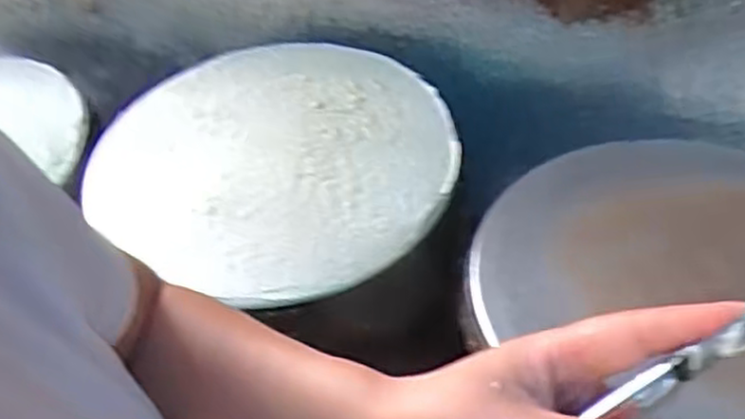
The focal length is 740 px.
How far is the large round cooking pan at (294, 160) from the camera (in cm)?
79.6
